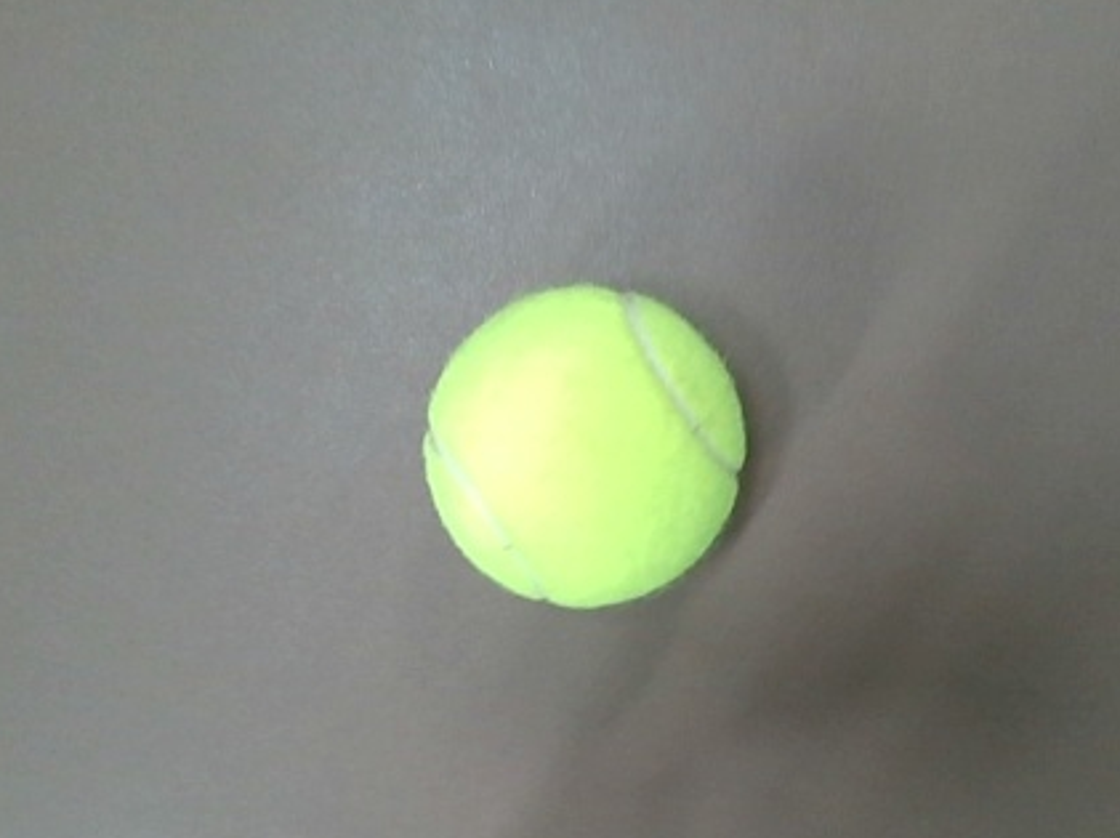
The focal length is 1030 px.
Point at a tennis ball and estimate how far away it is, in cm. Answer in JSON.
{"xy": [583, 419], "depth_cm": 16.5}
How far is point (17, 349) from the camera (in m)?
0.23
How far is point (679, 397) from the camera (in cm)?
16.7
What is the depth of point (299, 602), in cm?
23.7
